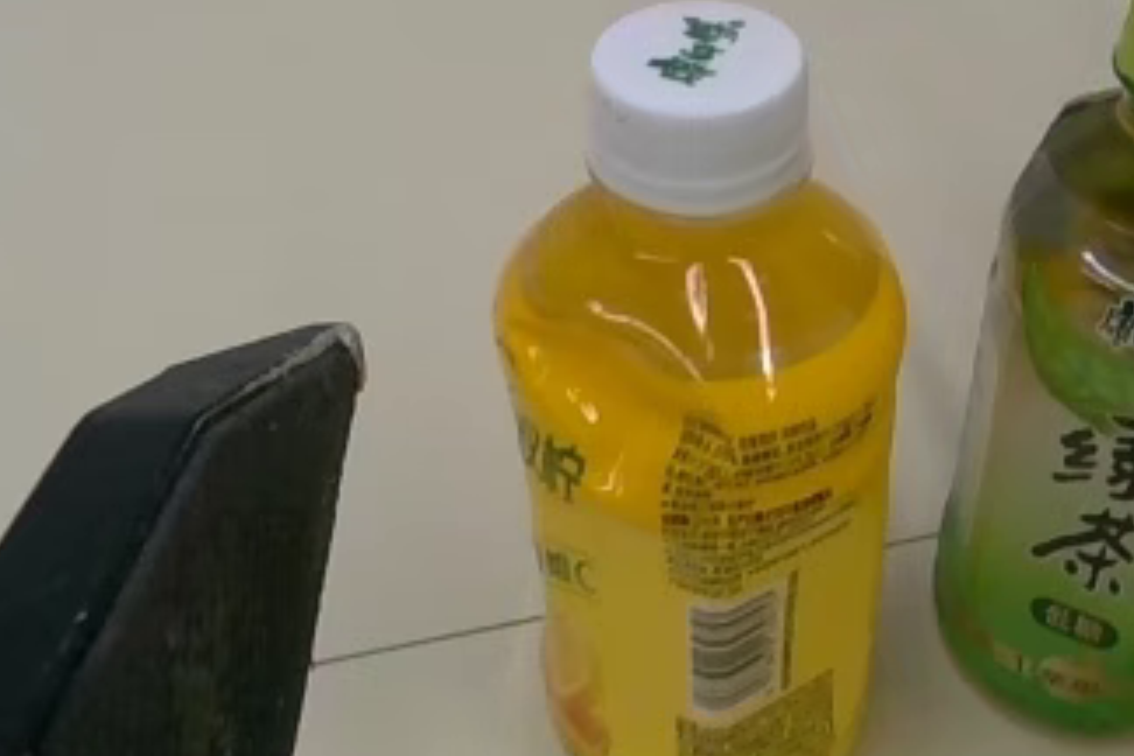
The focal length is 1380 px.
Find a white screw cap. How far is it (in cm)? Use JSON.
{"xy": [694, 78], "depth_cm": 18.1}
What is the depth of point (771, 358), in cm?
19.2
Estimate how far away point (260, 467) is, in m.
0.080
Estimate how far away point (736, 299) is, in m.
0.191
